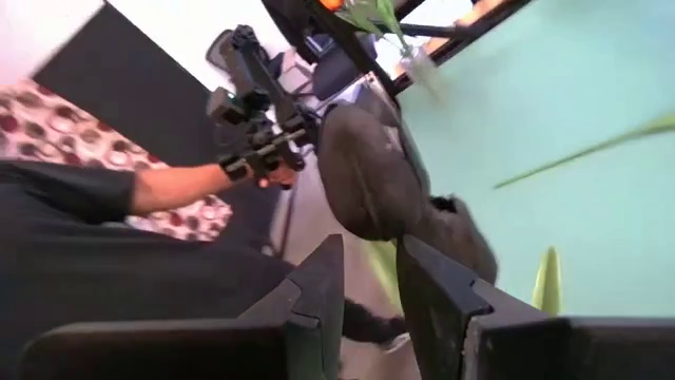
**Question:** How far is pixel (436,118) located from pixel (126,163) in inches? Answer in JSON.
**Answer:** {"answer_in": 81.3}

**Question:** How far is pixel (203,102) located from pixel (533,282) in inches? Answer in JSON.
**Answer:** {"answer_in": 100.9}

**Question:** How far is pixel (299,310) located from pixel (604,149) in inches? Answer in JSON.
**Answer:** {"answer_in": 20.1}

**Question:** Which of pixel (186,46) and pixel (299,310) is the camera farther from? Answer in JSON.
**Answer:** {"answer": "pixel (186,46)"}

**Question:** what depth is pixel (436,118) at
[inches] Answer in JSON.
**Answer:** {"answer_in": 28.1}

**Question:** Depth ordering question: pixel (203,102) in front of pixel (126,163) relative to the camera? Answer in JSON.
**Answer:** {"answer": false}

